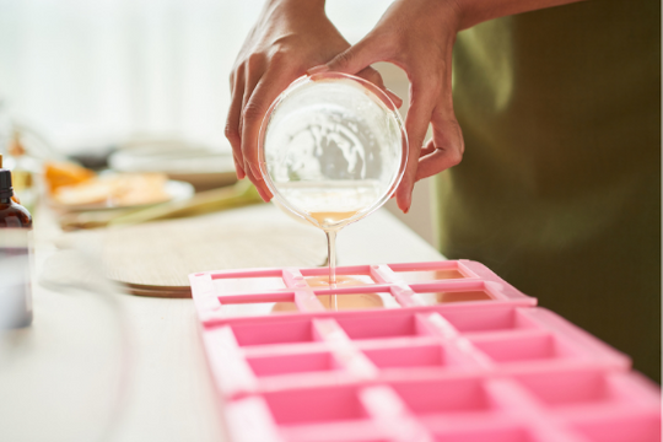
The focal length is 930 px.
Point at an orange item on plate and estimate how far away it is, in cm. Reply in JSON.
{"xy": [65, 174], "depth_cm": 120.7}
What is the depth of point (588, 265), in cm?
81.7
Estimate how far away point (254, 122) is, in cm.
69.3
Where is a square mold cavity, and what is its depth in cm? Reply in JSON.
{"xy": [446, 395], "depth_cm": 52.4}
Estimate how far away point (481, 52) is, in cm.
90.7
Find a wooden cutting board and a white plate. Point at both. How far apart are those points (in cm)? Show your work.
Wooden cutting board: pixel (204, 248), depth ≈ 93.9 cm
White plate: pixel (170, 188), depth ≈ 123.1 cm
Gap across the image ≈ 11.1 cm
Depth gap = 123.1 − 93.9 = 29.2 cm
Straight-line distance = √(gap across the image² + depth gap²) = √(11.1² + 29.2²) = 31.2 cm
